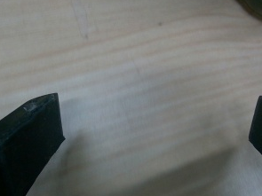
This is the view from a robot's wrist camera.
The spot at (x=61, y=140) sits 88 mm from the camera.
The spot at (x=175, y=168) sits 99 mm from the camera.
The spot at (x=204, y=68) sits 124 mm from the camera.
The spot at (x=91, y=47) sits 133 mm from the camera.
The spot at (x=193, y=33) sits 137 mm from the camera.
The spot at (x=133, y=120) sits 110 mm from the camera.
